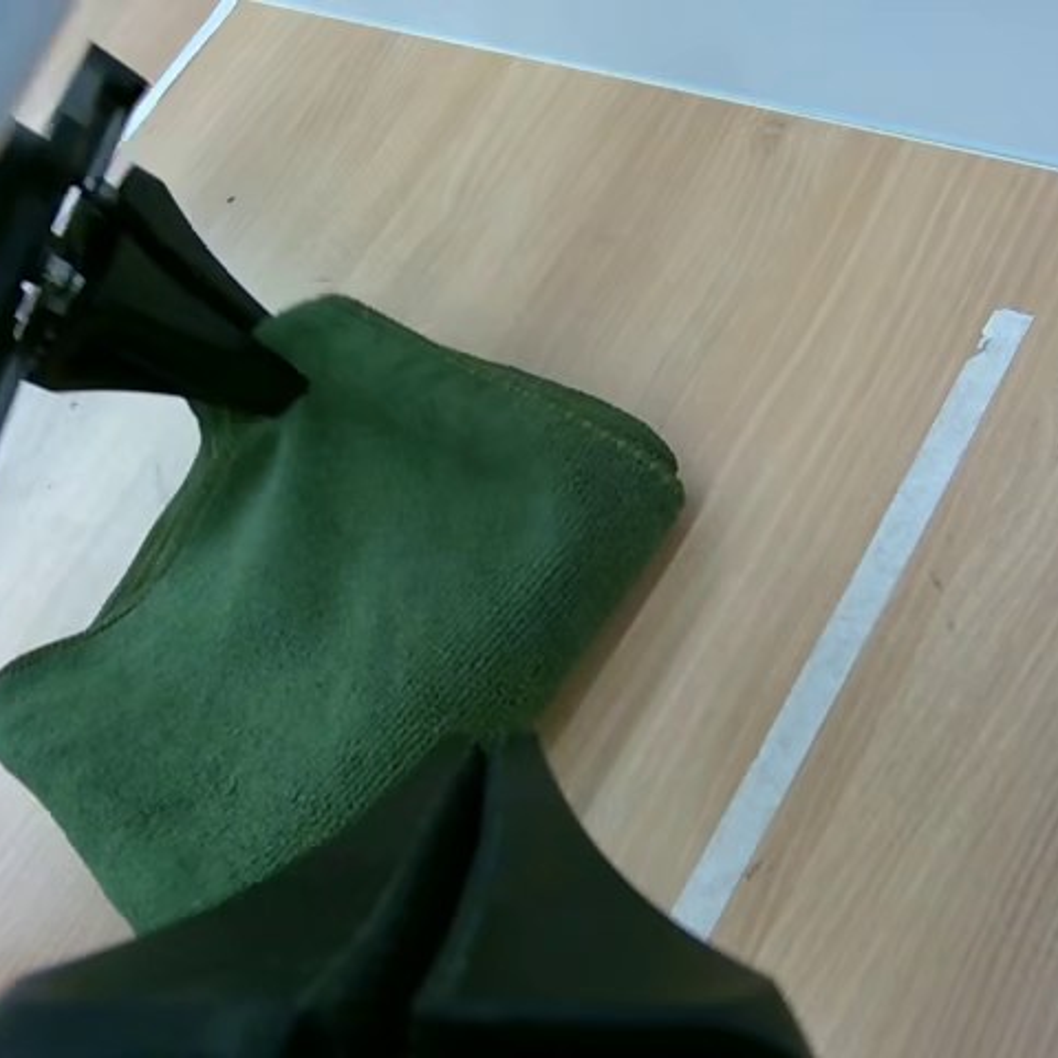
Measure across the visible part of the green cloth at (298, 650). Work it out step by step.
True size ≈ 19.3 cm
Opposite edges: (112, 898), (511, 370)
Size in pixels = √((511 - 112)² + (898 - 370)²) = 662 px
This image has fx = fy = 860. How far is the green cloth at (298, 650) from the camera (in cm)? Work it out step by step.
Depth = focal length · true size / size in pixels = 860 · 19.3 / 662 = 25.1 cm
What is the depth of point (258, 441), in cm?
29.5
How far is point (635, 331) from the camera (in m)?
0.309
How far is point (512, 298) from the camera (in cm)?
33.1
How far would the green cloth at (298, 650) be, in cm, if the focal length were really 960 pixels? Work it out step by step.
Depth = focal length · true size / size in pixels = 960 · 19.3 / 662 = 28.0 cm
